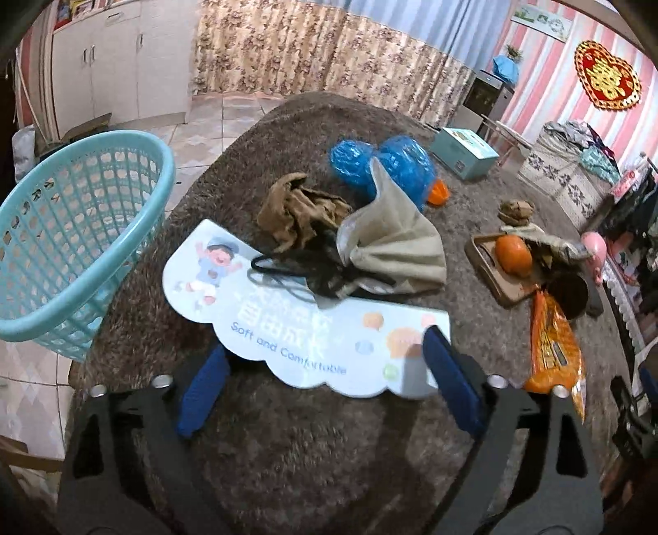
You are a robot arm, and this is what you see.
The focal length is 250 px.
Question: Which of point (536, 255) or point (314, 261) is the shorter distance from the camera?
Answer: point (314, 261)

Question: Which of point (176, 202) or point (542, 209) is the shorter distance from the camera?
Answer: point (542, 209)

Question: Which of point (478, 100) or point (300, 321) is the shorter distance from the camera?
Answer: point (300, 321)

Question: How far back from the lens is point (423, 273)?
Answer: 14.8 cm

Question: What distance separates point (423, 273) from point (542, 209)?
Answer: 46.0 cm

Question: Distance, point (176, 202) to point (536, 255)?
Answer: 104.0 cm

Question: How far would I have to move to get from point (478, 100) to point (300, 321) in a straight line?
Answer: 308.6 cm

